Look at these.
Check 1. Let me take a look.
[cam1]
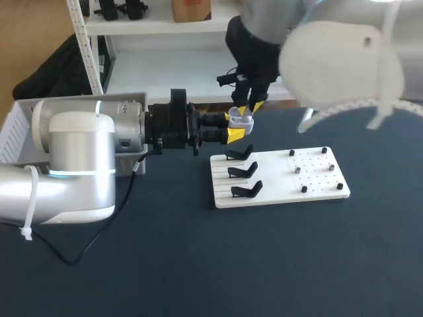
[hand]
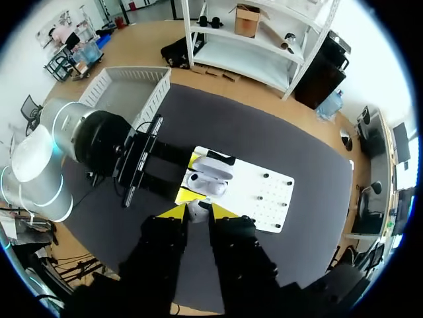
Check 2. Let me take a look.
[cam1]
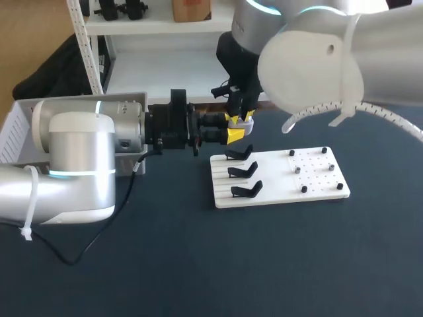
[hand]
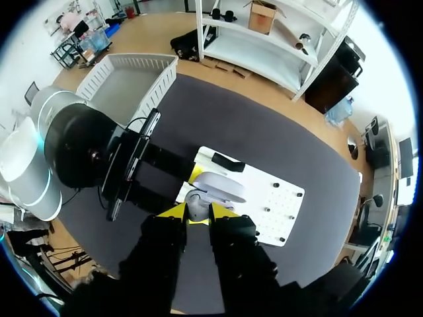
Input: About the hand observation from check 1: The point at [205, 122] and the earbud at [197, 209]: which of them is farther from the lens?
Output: The point at [205, 122].
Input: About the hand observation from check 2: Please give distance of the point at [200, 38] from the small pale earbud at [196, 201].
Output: Roughly 1511 millimeters.
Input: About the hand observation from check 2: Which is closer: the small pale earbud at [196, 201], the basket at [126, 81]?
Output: The closer one is the small pale earbud.
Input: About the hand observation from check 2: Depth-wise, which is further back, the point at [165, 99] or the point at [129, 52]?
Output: The point at [129, 52], I'd say.
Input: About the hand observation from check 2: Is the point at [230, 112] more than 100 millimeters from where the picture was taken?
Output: yes
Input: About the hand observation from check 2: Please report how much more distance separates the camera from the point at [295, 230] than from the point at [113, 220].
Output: Estimated 146 millimeters.
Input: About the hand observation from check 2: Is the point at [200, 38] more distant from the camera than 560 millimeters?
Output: yes
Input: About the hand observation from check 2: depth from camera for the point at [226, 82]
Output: 1250 millimeters from the camera.
